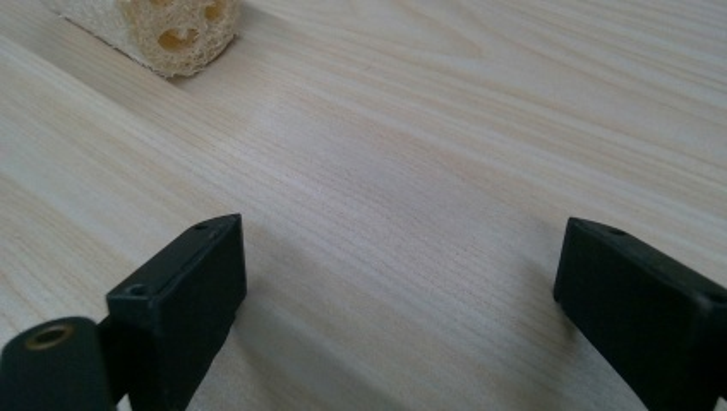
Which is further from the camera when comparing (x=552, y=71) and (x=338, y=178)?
(x=552, y=71)

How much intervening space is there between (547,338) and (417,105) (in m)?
0.084

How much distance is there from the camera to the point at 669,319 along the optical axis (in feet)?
0.192

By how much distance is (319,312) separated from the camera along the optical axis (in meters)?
0.098

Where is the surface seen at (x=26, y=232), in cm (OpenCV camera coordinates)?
(-9.9, 0.8, 10.9)

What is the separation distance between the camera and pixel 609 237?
7.3 cm

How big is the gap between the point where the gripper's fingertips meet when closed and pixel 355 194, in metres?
0.015

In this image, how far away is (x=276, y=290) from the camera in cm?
10.1

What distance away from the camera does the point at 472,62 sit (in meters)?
0.144

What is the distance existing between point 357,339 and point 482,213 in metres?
0.052

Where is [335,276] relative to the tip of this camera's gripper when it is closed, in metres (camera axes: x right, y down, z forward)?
(-0.016, 0.013, -0.010)

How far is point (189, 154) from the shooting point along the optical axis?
122 millimetres

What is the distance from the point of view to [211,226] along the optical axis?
0.253ft

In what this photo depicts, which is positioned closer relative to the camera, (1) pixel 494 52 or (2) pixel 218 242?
(2) pixel 218 242

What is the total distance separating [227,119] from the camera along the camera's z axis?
13.0 centimetres

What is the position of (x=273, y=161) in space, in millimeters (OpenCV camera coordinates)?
(-29, -14, 121)

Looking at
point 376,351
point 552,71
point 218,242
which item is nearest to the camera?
point 218,242

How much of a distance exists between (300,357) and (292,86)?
94mm

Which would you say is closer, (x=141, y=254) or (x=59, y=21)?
(x=141, y=254)

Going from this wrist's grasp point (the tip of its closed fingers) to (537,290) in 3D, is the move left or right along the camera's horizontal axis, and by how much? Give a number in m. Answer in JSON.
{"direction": "right", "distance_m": 0.039}

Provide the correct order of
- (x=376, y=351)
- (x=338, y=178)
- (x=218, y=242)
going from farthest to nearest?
(x=338, y=178) > (x=376, y=351) > (x=218, y=242)

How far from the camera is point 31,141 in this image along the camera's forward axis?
125 millimetres

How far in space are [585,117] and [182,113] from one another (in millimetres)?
142

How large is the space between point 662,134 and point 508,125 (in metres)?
0.053

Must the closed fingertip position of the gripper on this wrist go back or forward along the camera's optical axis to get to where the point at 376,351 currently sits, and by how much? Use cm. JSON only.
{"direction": "back", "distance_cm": 1.9}

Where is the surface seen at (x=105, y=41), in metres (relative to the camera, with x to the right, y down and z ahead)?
(-0.103, -0.065, 0.147)

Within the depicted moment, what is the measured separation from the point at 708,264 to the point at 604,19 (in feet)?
0.358
